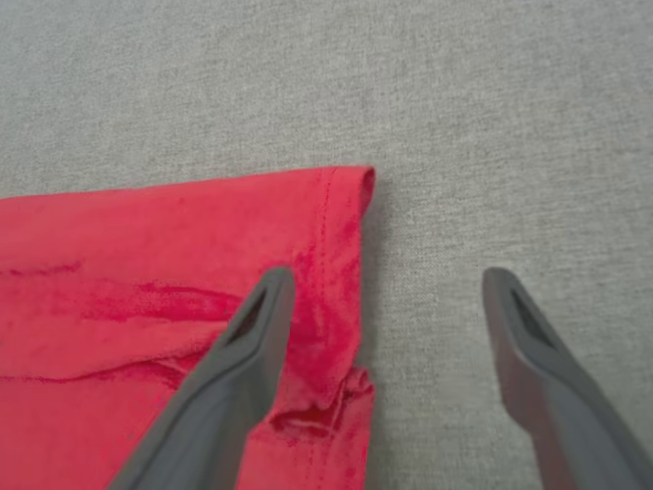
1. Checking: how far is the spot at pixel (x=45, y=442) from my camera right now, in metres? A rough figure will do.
The spot at pixel (x=45, y=442) sits about 0.19 metres away.
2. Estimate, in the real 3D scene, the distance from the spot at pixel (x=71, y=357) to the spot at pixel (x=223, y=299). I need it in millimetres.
My estimate is 74 millimetres.
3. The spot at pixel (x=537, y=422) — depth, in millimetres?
I'd estimate 73 millimetres.
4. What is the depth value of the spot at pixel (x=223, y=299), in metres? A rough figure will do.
Looks like 0.17 metres.
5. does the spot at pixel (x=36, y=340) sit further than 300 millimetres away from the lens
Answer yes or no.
No.
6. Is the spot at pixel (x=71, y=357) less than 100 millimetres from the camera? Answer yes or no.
No.
